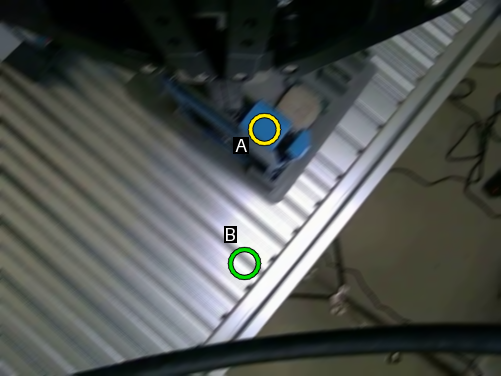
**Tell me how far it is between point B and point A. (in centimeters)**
Best guess: 19.4 centimetres.

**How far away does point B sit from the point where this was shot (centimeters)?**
Its depth is about 33.9 centimetres.

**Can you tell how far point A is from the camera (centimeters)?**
The camera is 18.8 centimetres from point A.

